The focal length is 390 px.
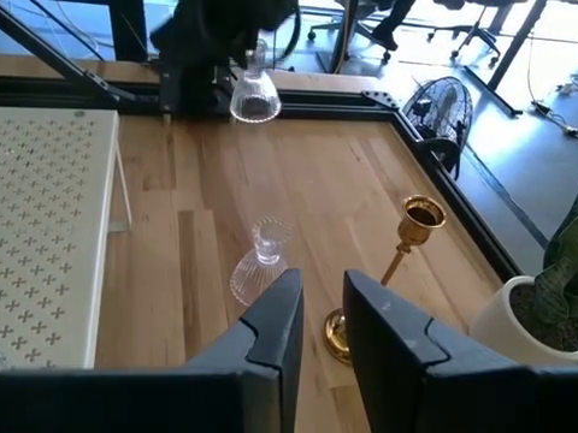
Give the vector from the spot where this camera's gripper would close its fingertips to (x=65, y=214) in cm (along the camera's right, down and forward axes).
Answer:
(-17.0, -2.0, 16.6)

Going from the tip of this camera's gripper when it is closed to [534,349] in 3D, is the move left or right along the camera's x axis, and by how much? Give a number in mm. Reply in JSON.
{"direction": "right", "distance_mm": 223}

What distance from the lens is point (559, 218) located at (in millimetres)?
2210

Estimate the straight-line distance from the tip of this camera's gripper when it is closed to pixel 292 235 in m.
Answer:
0.41

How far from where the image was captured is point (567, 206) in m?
2.32

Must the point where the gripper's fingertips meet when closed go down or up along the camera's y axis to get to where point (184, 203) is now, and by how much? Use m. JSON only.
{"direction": "up", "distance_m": 0.036}

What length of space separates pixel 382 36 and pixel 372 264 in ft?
10.49

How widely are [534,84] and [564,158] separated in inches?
47.12

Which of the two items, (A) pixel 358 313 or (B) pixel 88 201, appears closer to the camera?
(A) pixel 358 313

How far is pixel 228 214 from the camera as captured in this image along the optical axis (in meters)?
0.52

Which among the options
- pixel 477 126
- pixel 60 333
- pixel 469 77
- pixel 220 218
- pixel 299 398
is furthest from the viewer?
pixel 469 77

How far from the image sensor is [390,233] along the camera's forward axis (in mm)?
547

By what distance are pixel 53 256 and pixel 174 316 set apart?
17.6cm

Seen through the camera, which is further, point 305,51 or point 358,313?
point 305,51

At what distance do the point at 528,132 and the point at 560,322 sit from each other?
3034 mm

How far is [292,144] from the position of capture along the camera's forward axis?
2.156 ft

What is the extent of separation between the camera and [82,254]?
10.06 inches

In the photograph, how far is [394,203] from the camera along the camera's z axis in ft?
1.95

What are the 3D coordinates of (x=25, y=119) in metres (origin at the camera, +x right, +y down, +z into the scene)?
(-0.231, -0.085, 0.340)

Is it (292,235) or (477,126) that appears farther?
(477,126)

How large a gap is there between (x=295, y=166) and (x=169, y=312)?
1.006 feet

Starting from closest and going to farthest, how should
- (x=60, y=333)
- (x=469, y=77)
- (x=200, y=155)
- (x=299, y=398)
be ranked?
1. (x=60, y=333)
2. (x=299, y=398)
3. (x=200, y=155)
4. (x=469, y=77)

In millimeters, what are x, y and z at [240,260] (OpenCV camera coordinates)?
(-58, 53, 470)

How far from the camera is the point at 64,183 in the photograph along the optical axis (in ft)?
0.97

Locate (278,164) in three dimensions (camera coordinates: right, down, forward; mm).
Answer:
(-16, -82, 614)

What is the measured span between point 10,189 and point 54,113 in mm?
103

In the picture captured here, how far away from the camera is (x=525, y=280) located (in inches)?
16.44
